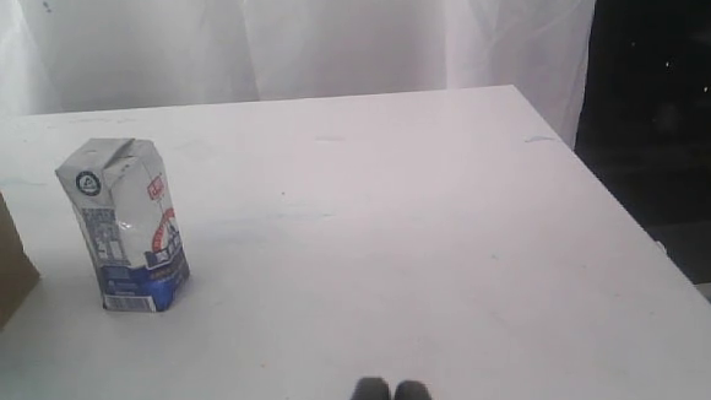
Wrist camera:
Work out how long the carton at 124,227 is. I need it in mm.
113 mm

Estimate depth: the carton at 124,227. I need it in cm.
36.3 cm

